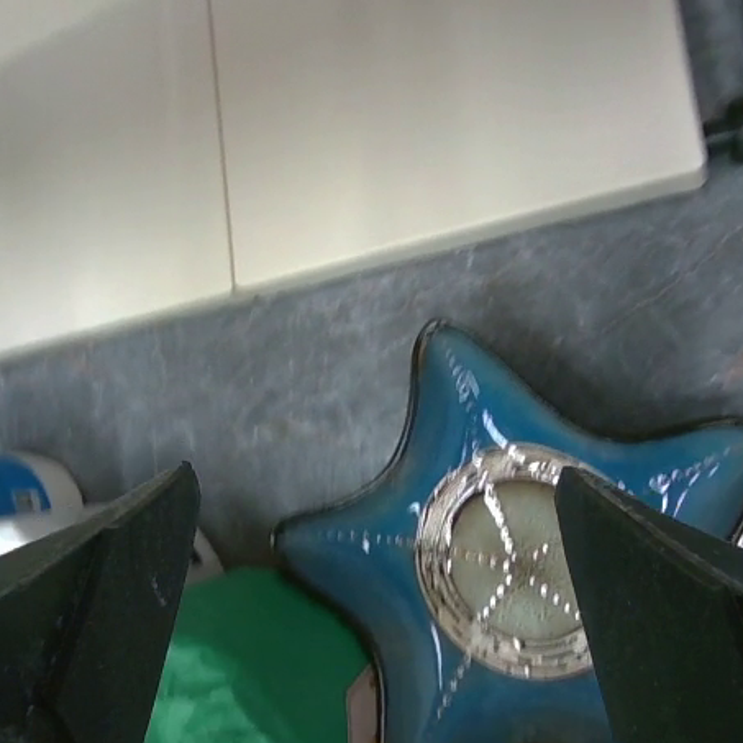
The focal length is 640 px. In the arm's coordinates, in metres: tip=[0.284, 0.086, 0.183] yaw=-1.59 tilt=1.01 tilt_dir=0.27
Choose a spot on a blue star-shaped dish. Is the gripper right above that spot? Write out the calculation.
Blue star-shaped dish: pixel (479, 686)
Where the gripper would land: (520, 462)
Error right in the image ≈ -0.023 m
Error up in the image ≈ -0.104 m
Image right, in the arm's axes = (cos(yaw), sin(yaw)) = (cos(-1.59), sin(-1.59)) = (-0.019, -1.000)
Image up, in the arm's axes = (-sin(yaw), cos(yaw)) = (1.000, -0.019)
Move = error right * image right + error up * image up = -0.023 * (-0.019, -1.000) + (-0.104) * (1.000, -0.019) = (-0.104, 0.025) m
Target = tip + move = (0.284, 0.086) + (-0.104, 0.025) = (0.180, 0.111) m
Length of the move = sqrt((-0.104)^2 + 0.025^2) = 0.107 m
Lined up (within 0.02 m)? 0.107 >= 0.02, so no
